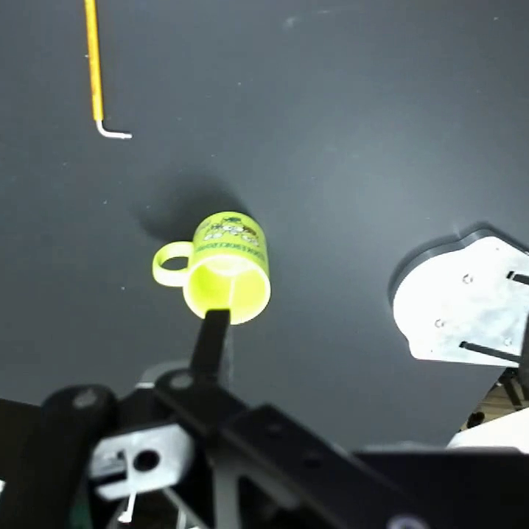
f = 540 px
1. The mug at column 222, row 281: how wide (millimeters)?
101
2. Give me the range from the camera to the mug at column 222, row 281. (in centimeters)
57
